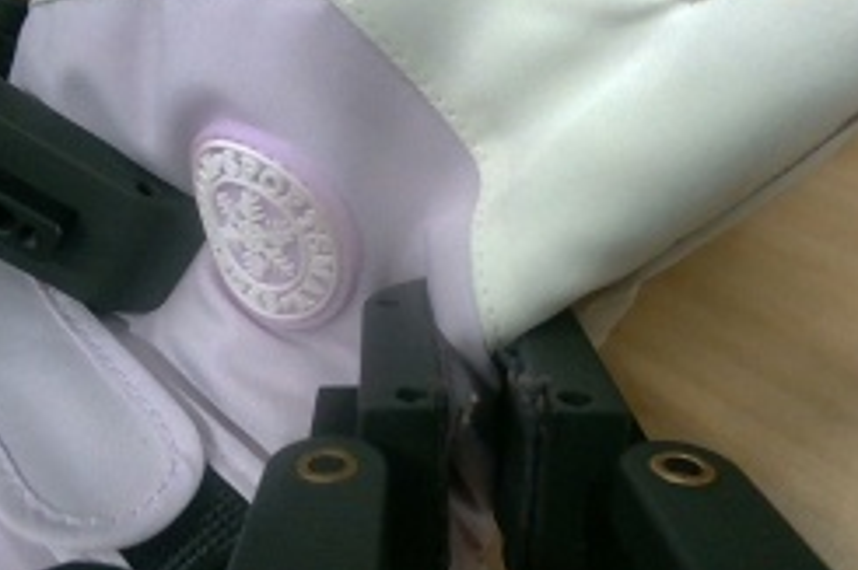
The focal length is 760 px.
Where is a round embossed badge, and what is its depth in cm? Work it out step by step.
Location: (274, 229)
Endpoints: (226, 140), (315, 318)
Apparent size = sqrt((315 - 226)^2 + (318 - 140)^2) = 199 px
Actual size ≈ 2.5 cm
Depth = focal length * actual size / apparent size = 760 * 2.5 / 199 = 9.5 cm
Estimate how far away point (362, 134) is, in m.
0.091
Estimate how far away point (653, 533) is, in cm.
6.5
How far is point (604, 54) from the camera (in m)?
0.083
